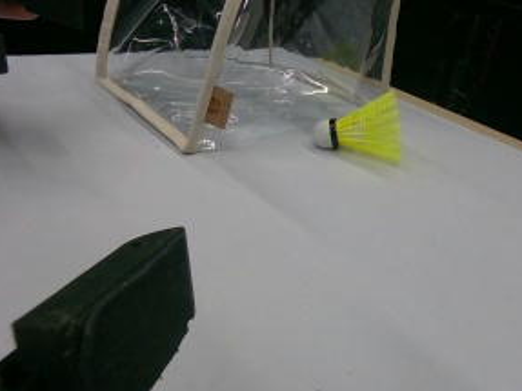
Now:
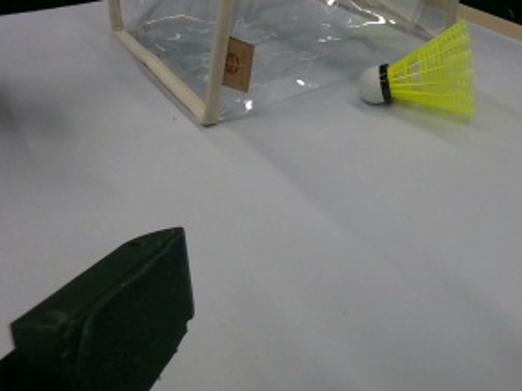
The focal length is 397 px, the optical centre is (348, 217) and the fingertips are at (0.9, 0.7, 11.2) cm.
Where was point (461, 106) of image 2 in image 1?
[391, 152]
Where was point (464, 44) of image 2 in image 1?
[393, 106]
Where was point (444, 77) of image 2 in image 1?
[378, 129]
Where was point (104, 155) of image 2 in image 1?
[96, 169]
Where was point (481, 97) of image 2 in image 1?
[405, 149]
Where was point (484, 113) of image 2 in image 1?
[409, 160]
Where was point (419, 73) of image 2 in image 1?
[359, 126]
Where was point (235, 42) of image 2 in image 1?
[218, 90]
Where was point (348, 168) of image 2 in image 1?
[305, 189]
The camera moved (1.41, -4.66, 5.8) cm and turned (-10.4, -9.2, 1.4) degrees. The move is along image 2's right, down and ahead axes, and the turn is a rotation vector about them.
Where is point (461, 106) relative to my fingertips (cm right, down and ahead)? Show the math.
Match in image 1: (391, 152)
Lens distortion: small
Without the rotation = (391, 152) rotated by (10.4, 9.2, -1.4) degrees = (459, 69)
Parallax in y = 69 − 106 = -37 px
Pixels from centre = 69 − 217 = -148 px
Depth = (focal length × move down − pixels from centre × move ahead) / parallax = (397 × (-4.66) − (-148) × 5.8) / (-37) = (-1850.02 − (-858.4)) / (-37) = -991.62 / (-37) = 26.8 cm
Right of the camera = (x − centre x) × depth / focal length = (461 − 348) × 26.8 / 397 = 7.6 cm
Down from the camera = (y − centre y) × depth / focal length = (106 − 217) × 26.8 / 397 = -7.5 cm
Offset = (right, down, depth) − fingertips = (7.6, -7.5, 26.8) − (0.9, 0.7, 11.2) = (6.7, -8.2, 15.6) cm
Is that point where the fingertips would close? no
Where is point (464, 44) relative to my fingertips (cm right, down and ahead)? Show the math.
Match in image 1: (393, 106)
Lens distortion: small
Without the rotation = (393, 106) rotated by (10.4, 9.2, -1.4) degrees = (461, 16)
Parallax in y = 16 − 44 = -28 px
Pixels from centre = 16 − 217 = -201 px
Depth = (focal length × move down − pixels from centre × move ahead) / parallax = (397 × (-4.66) − (-201) × 5.8) / (-28) = (-1850.02 − (-1165.8)) / (-28) = -684.22 / (-28) = 24.4 cm
Right of the camera = (x − centre x) × depth / focal length = (464 − 348) × 24.4 / 397 = 7.1 cm
Down from the camera = (y − centre y) × depth / focal length = (44 − 217) × 24.4 / 397 = -10.6 cm
Offset = (right, down, depth) − fingertips = (7.1, -10.6, 24.4) − (0.9, 0.7, 11.2) = (6.2, -11.3, 13.2) cm
Is that point where the fingertips would close? no
